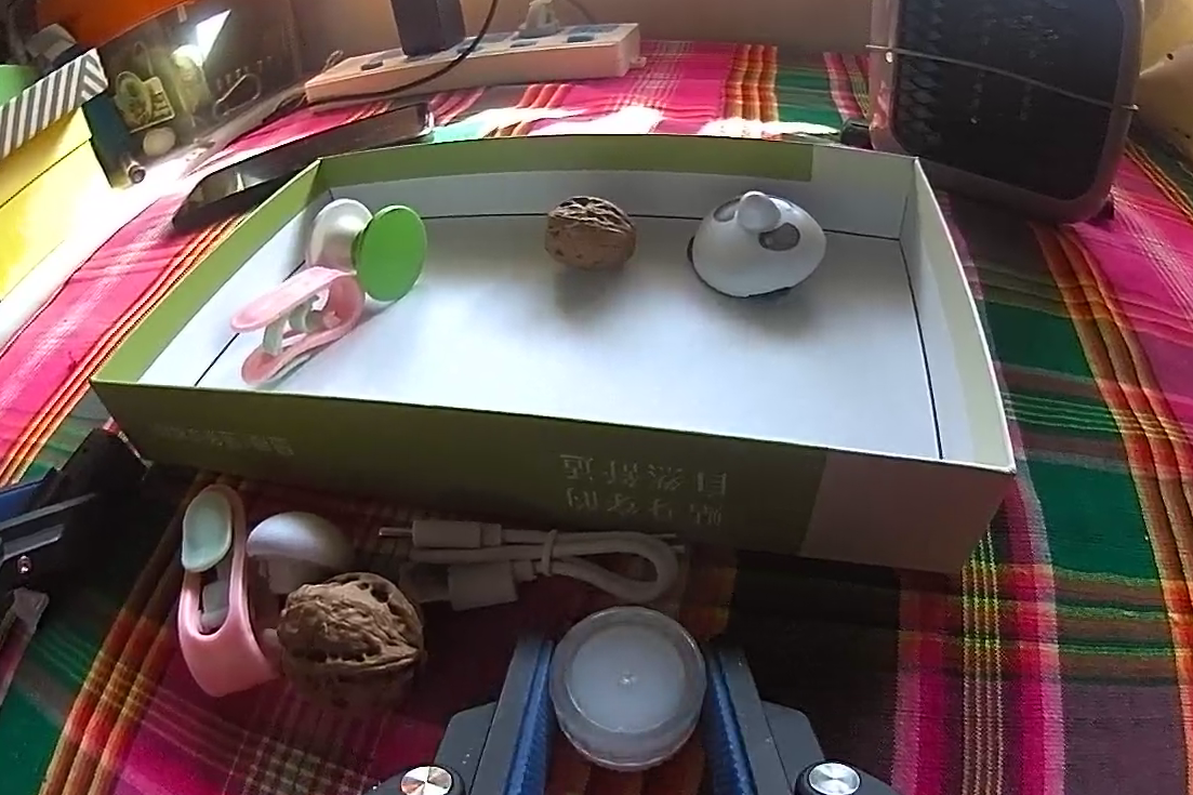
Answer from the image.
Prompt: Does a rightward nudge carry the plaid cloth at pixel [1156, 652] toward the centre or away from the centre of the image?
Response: away from the centre

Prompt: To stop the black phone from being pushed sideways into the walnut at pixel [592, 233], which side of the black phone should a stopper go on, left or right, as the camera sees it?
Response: right

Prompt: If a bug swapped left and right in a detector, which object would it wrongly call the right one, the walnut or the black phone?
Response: the black phone

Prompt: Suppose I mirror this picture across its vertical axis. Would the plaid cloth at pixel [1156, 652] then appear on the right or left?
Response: left

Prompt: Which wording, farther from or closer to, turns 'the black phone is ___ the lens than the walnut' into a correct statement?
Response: farther from

